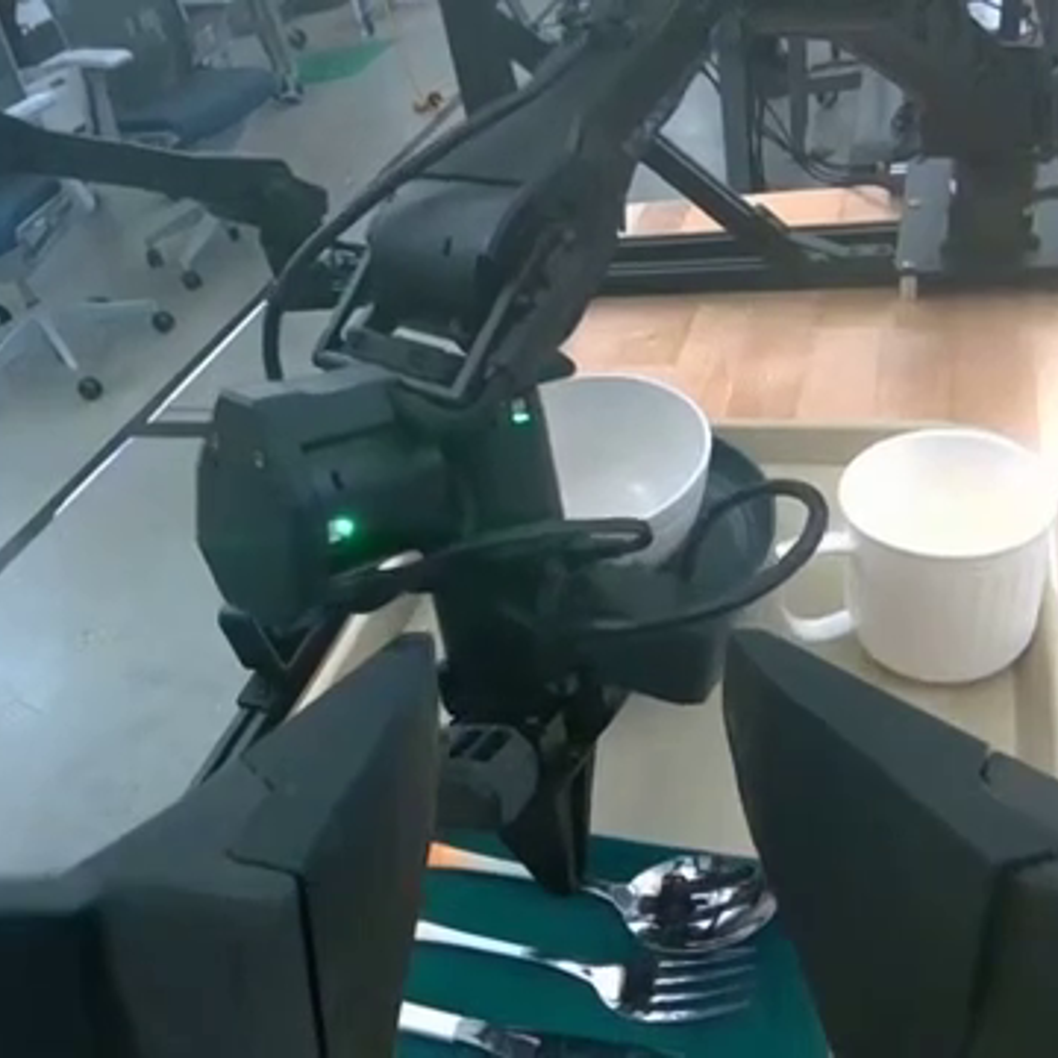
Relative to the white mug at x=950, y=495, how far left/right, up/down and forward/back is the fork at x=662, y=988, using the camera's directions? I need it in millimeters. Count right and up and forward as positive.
[-144, -186, -76]
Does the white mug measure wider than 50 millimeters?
Yep.
